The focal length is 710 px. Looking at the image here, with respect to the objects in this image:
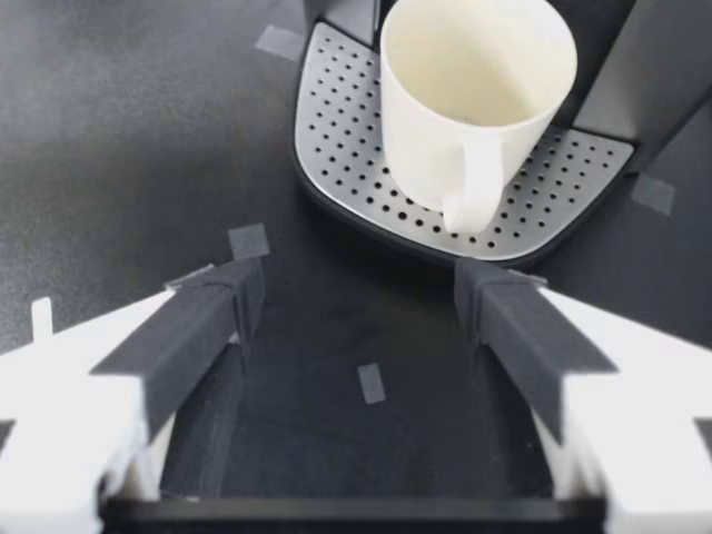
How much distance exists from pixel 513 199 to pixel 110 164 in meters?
0.22

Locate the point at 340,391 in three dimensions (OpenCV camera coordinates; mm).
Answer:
(-6, 56, 349)

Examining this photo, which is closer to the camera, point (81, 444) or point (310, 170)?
point (81, 444)

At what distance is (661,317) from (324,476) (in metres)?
0.19

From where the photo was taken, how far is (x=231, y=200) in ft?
1.28

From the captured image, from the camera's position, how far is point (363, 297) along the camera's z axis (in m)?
0.37

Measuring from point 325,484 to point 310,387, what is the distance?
0.05 metres

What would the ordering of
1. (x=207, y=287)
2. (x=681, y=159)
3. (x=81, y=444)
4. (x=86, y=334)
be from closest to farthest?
(x=81, y=444) < (x=86, y=334) < (x=207, y=287) < (x=681, y=159)

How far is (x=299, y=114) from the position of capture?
0.37 m

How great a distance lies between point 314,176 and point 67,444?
306mm

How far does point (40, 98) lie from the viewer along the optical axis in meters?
0.41

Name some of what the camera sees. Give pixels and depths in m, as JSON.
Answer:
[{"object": "cup", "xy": [480, 100], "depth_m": 0.364}]

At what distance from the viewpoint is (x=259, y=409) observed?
34.4cm

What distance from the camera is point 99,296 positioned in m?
0.36

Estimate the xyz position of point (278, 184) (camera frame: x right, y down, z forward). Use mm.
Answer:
(-41, -52, 395)

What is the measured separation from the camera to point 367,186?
0.36m

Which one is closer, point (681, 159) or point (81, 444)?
point (81, 444)

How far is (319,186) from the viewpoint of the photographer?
357 millimetres
